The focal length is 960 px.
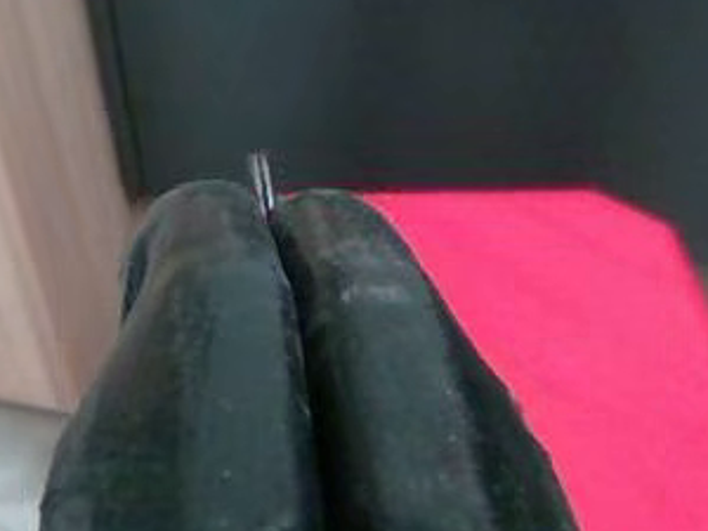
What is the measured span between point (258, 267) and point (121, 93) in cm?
77.4

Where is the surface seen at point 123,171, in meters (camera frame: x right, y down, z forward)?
(-0.217, -0.088, 0.866)

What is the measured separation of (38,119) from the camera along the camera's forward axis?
706 mm

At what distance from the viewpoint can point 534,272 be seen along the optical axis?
0.491 m

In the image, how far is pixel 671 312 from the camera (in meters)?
0.471

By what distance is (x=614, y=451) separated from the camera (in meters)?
0.411

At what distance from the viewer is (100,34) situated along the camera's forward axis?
76.7cm

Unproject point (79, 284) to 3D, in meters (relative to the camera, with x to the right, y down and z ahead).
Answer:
(-0.244, 0.017, 0.816)

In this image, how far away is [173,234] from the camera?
0.254ft

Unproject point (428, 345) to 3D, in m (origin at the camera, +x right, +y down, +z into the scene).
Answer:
(0.005, 0.005, 0.067)

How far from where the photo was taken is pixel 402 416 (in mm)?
62

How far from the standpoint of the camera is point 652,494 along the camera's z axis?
1.301 ft

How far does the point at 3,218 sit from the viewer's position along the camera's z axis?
69.7cm
